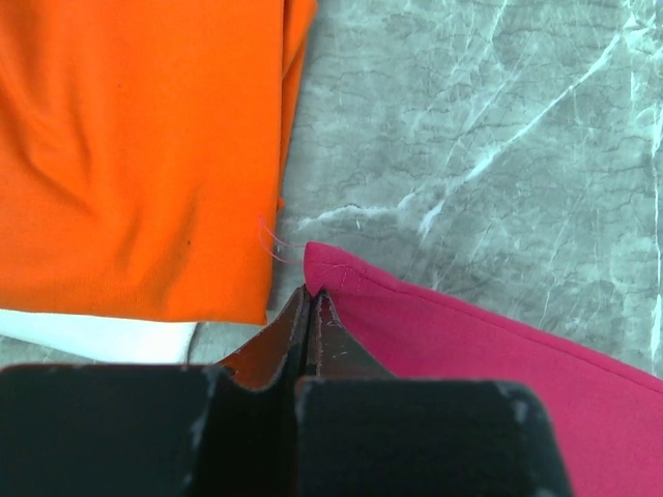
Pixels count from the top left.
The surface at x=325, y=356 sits 85 millimeters from the camera.
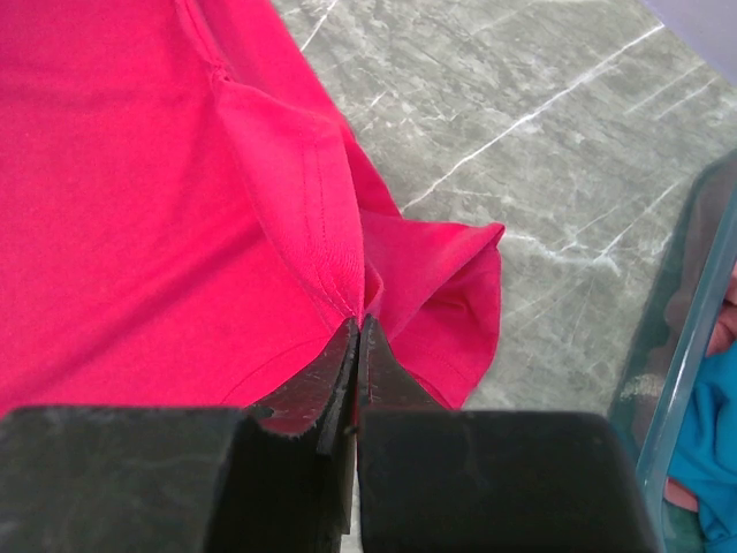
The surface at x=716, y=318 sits 256 millimeters from the camera.
